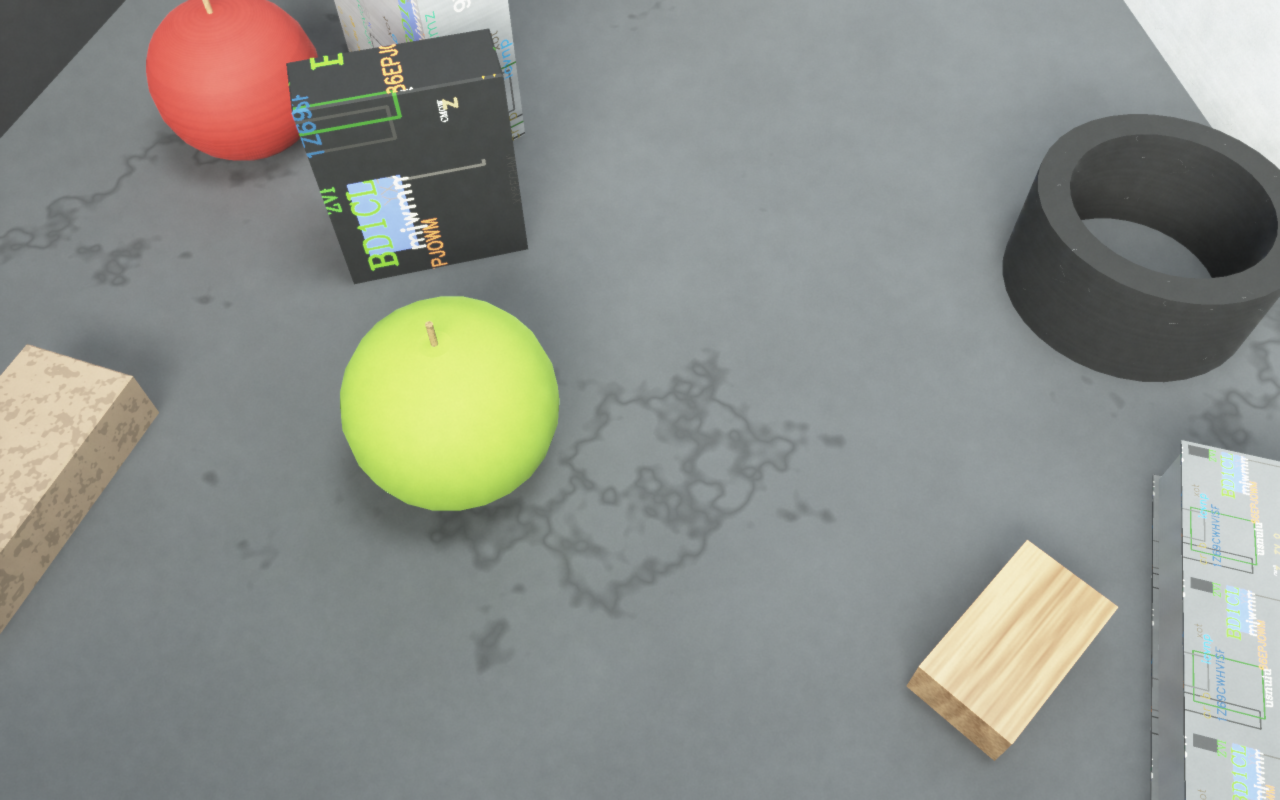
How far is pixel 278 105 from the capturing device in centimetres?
43.9

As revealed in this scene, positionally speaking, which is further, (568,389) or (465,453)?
(568,389)

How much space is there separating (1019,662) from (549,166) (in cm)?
29.1

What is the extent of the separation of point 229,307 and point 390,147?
10.7 centimetres

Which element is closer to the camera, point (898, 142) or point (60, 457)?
point (60, 457)

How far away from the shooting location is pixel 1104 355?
1.306 feet

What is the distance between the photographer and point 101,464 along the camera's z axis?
0.374 metres

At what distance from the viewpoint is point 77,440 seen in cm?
36.1

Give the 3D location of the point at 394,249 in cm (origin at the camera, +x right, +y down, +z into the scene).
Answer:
(-10.1, -6.2, 42.3)

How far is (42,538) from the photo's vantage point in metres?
0.355

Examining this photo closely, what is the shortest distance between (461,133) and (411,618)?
178 mm

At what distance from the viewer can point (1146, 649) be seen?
1.126 feet

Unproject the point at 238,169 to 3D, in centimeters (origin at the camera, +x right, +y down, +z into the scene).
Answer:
(-18.5, -10.6, 47.3)

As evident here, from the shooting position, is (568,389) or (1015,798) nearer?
(1015,798)

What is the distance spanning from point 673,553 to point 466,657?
0.261 ft

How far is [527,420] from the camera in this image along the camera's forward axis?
0.336 m

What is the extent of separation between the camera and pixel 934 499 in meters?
0.375
